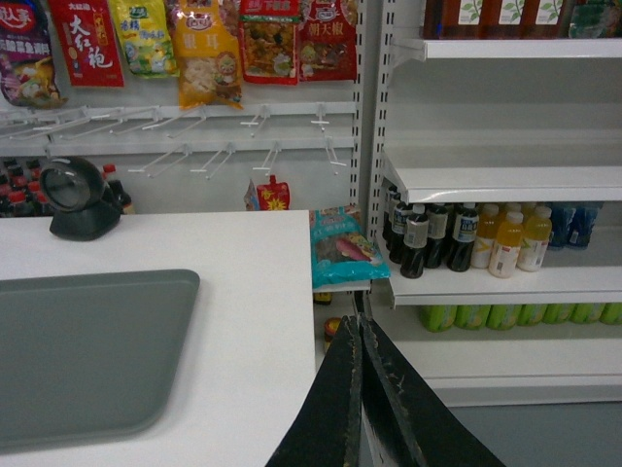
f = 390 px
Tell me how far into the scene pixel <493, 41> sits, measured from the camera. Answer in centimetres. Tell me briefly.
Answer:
By my estimate, pixel <493, 41> is 72.5 cm from the camera.
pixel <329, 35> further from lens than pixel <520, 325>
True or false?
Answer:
false
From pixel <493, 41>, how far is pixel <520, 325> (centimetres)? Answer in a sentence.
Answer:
The vector from pixel <493, 41> to pixel <520, 325> has a length of 86.8 cm.
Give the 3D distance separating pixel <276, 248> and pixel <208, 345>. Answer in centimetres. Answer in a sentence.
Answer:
The direct distance between pixel <276, 248> and pixel <208, 345> works out to 21.7 cm.
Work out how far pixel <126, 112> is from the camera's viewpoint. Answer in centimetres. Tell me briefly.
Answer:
Looking through the camera, pixel <126, 112> is about 105.2 cm away.
